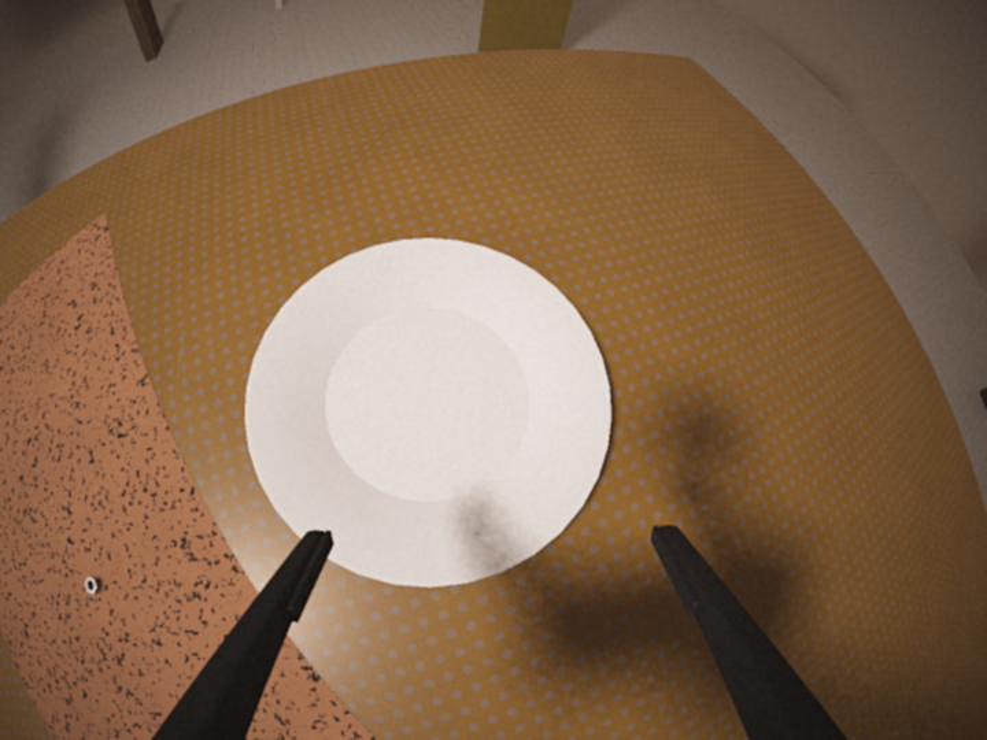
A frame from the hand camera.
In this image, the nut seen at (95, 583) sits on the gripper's left.
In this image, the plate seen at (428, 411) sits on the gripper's left.
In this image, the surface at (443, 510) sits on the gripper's left.
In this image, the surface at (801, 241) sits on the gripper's right.
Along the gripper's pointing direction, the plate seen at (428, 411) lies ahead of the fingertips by 117 mm.
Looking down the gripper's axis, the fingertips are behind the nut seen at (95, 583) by 22 mm.
